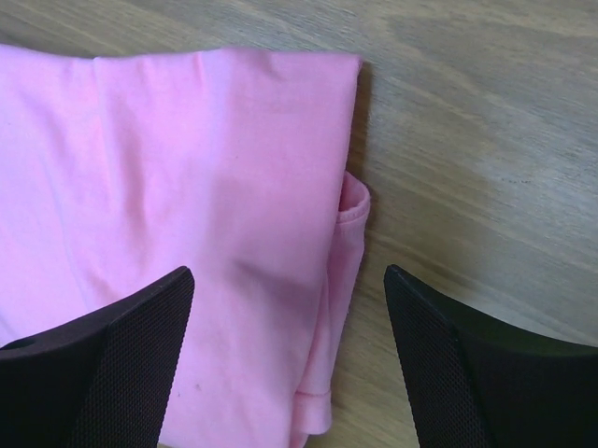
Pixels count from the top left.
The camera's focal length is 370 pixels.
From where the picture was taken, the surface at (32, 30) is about 8.5in away.
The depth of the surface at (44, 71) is 7.8in.
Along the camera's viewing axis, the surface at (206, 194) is 7.1in out.
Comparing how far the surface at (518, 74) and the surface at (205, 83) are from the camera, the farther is the surface at (205, 83).
